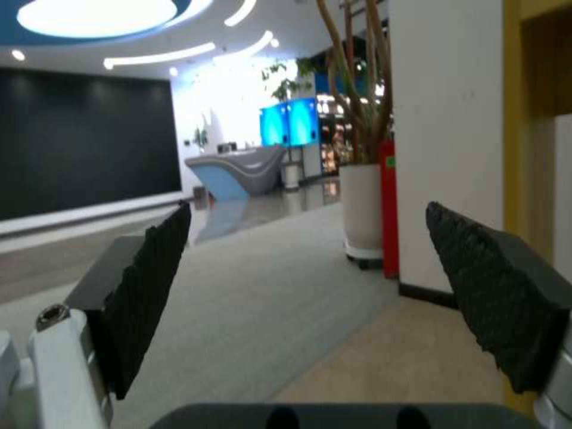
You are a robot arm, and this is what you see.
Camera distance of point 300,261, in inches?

85.7in

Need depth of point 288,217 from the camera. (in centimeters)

401.0cm

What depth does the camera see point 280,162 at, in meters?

7.596m

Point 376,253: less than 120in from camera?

yes

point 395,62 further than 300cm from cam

no

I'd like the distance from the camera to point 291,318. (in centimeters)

137.2cm

